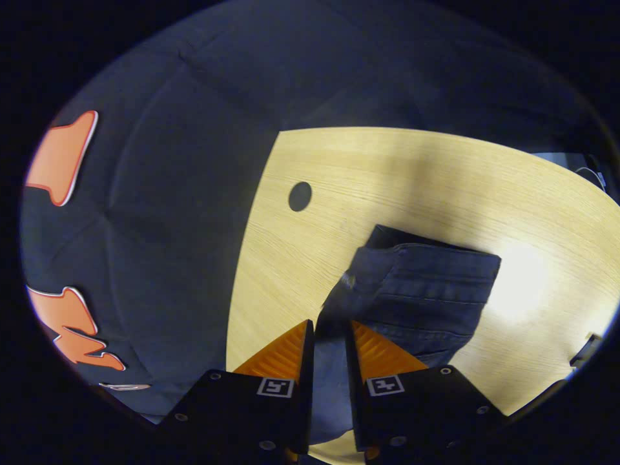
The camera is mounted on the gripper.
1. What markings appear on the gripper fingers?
Each gripper finger bears a small square marker with a black and white pattern.
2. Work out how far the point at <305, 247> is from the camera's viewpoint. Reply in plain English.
31.3 cm.
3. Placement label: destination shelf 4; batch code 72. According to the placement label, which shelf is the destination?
The destination is shelf 4.
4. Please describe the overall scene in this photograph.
A wide-angle view looks down on a light wooden table with a piece of dark, folded fabric lying on it. Two black gripper fingers with orange inner parts extend from the bottom of the view towards the fabric. Dark material with orange shapes on it surrounds the left side of the table.
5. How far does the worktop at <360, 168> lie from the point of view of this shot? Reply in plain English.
About 26.5 cm from the camera.
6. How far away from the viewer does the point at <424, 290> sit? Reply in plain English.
It's roughly 18.1 cm from the lens.
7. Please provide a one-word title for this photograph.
Gripper
